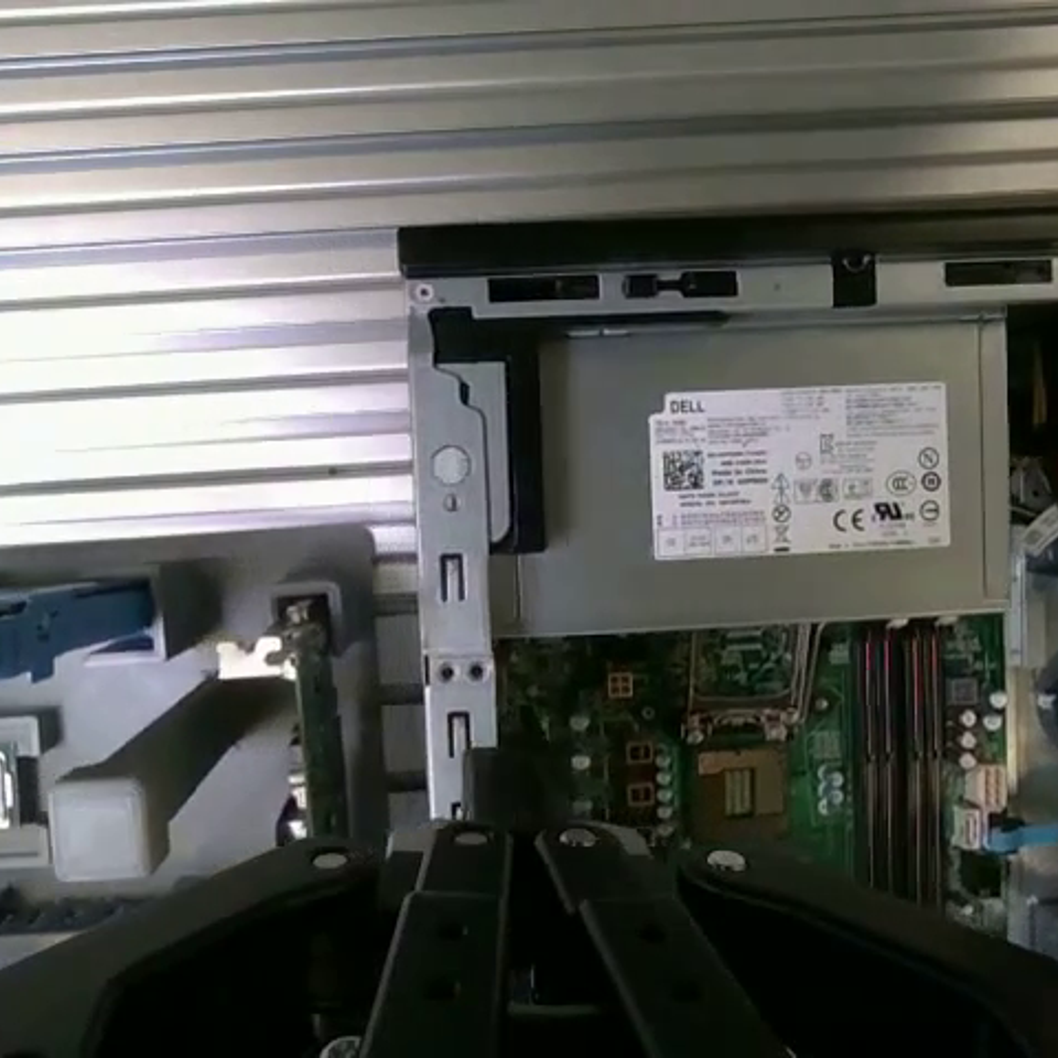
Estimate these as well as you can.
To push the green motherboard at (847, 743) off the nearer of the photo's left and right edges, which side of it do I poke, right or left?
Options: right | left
left
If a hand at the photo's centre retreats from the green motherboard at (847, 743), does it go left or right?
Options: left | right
left
